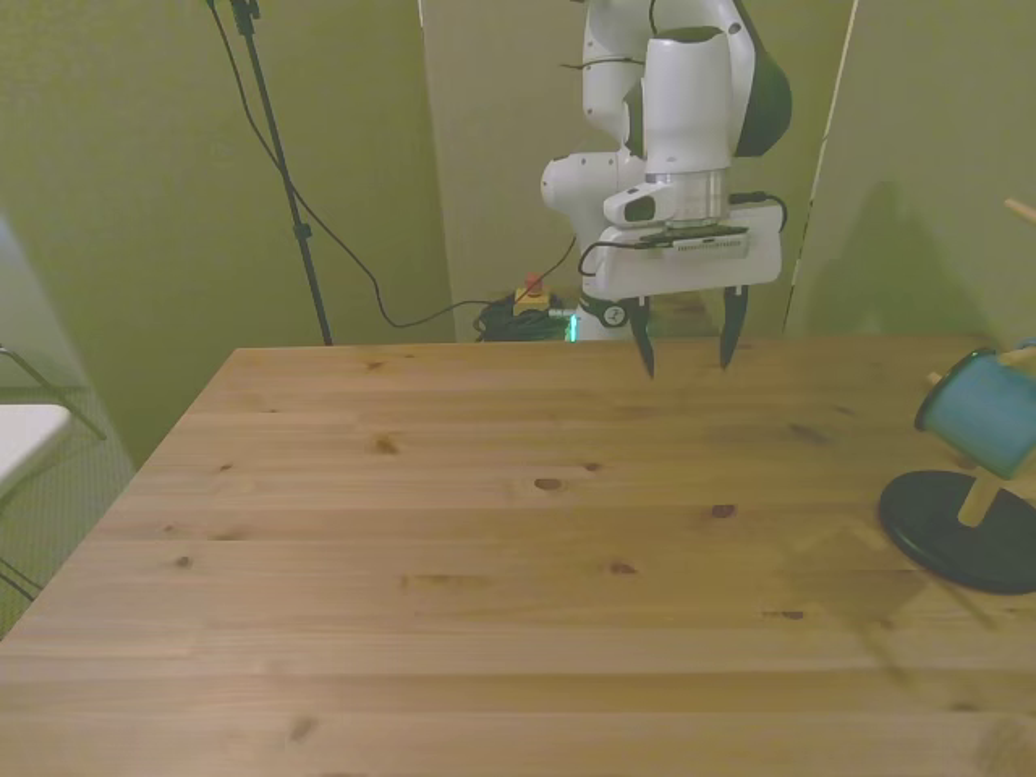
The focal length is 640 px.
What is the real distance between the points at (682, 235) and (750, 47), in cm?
24.8
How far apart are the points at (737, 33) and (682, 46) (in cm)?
18.6
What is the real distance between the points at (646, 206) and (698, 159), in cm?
6.4
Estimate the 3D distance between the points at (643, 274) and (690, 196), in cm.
9.2
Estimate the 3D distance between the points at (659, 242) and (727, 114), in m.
0.134
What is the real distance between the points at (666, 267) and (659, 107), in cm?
15.8
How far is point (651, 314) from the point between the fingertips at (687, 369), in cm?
8.6
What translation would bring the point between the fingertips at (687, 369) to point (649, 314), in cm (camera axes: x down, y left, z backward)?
-6.0, 5.1, 3.7
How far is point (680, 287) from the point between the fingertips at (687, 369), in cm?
10.5
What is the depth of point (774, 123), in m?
0.677
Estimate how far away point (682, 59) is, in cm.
58.9
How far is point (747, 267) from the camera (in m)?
0.681
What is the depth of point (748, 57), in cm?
70.3
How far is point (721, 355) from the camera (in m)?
0.738
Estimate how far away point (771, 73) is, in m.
0.672
